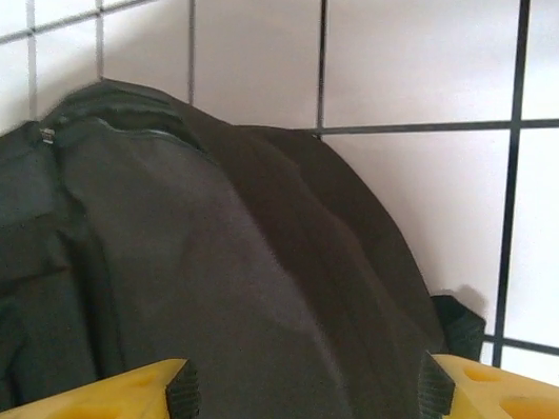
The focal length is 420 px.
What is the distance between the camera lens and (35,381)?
0.867 feet

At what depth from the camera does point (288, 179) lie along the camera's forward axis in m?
0.163

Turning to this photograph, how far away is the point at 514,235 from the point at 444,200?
3.5 cm

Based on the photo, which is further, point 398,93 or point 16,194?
point 16,194

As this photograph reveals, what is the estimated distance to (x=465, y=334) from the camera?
0.621 ft

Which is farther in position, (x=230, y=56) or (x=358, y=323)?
(x=230, y=56)

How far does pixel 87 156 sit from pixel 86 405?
0.212m

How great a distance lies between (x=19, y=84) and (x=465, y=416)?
467 mm

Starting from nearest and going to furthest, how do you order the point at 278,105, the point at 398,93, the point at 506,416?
1. the point at 506,416
2. the point at 398,93
3. the point at 278,105

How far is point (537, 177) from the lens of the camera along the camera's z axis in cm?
17.9

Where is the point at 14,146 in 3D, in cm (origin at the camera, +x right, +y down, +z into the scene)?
(-16.3, -3.8, 26.4)

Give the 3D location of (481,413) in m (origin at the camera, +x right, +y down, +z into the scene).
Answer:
(0.031, 0.031, 0.061)

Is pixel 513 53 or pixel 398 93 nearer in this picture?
pixel 513 53

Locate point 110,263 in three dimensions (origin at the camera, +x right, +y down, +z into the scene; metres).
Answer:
(-0.104, 0.034, 0.259)

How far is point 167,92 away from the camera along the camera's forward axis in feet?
0.988

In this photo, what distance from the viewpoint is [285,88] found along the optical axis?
9.78 inches

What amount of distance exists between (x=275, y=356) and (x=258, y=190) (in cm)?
10.7

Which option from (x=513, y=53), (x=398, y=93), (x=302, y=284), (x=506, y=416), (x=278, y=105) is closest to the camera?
(x=506, y=416)

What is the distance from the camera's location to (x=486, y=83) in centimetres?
18.9

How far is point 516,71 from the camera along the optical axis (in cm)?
18.3

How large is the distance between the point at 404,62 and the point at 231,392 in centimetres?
19.6

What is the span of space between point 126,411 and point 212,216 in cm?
16.8

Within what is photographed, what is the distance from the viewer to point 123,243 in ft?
0.841
